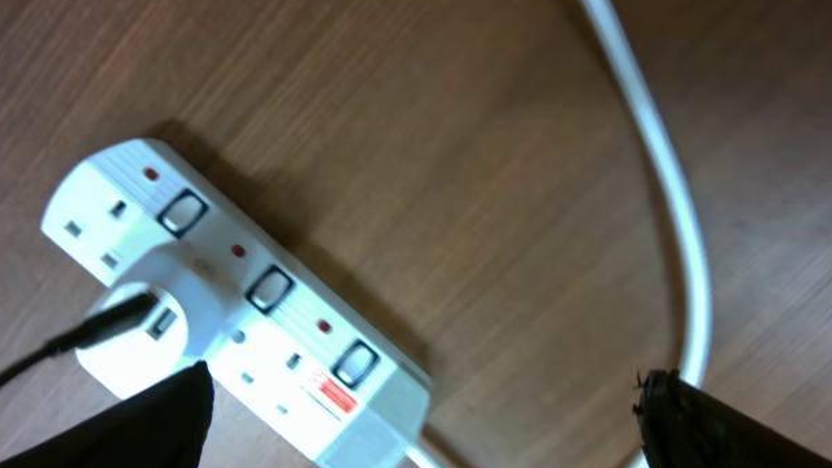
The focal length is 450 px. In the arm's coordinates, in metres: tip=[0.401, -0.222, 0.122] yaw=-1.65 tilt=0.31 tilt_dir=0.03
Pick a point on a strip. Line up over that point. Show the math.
Strip: pixel (274, 341)
Spot straight below the gripper: (436, 265)
Error right in the picture ≈ -0.076 m
Error up in the picture ≈ -0.033 m
Picture right, in the arm's axes = (cos(yaw), sin(yaw)) = (cos(-1.65), sin(-1.65)) = (-0.079, -0.997)
Picture up, in the arm's axes = (-sin(yaw), cos(yaw)) = (0.997, -0.079)
Move = error right × picture right + error up × picture up = -0.076 × (-0.079, -0.997) + (-0.033) × (0.997, -0.079) = (-0.027, 0.078) m
Target = tip + move = (0.401, -0.222) + (-0.027, 0.078) = (0.374, -0.144) m
Distance to move = √((-0.027)² + 0.078²) = 0.083 m
Lined up before moving (within 0.02 m)? 0.083 ≥ 0.02, so no
